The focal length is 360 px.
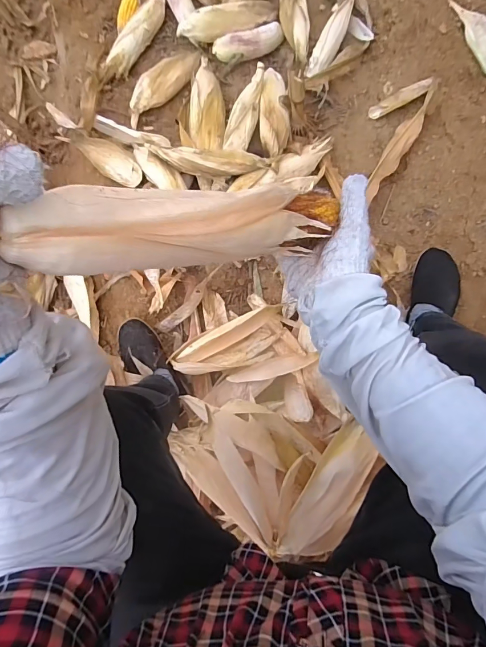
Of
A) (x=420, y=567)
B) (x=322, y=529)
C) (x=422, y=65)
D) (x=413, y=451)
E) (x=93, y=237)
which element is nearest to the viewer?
(x=93, y=237)

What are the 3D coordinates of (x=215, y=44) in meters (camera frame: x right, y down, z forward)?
(-0.063, -0.660, 0.842)

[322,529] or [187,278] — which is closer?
[322,529]

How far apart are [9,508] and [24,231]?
0.617ft

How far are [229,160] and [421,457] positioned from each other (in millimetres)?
699

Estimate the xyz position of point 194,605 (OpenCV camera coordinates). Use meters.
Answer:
(-0.039, 0.230, 0.304)

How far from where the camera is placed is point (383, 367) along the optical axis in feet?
1.035

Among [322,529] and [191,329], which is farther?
[191,329]

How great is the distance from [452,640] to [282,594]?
12.6cm

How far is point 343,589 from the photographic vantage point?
0.979ft

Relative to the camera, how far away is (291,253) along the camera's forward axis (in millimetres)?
377

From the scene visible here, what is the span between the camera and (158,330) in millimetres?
866

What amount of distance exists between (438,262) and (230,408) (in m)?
0.523

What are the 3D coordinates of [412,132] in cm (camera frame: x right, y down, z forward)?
(36.8, -41.5, 76.7)

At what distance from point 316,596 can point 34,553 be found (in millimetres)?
211

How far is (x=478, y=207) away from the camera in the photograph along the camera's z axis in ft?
2.448

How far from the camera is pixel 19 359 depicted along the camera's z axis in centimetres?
21.1

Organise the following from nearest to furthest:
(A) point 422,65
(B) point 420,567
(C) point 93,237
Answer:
(C) point 93,237
(B) point 420,567
(A) point 422,65

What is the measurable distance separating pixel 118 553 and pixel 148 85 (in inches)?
37.14

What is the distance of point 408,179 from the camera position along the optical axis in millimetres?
810

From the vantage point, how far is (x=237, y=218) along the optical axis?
0.923 ft

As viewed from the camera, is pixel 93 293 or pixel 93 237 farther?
pixel 93 293

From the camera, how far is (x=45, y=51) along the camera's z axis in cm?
97.1
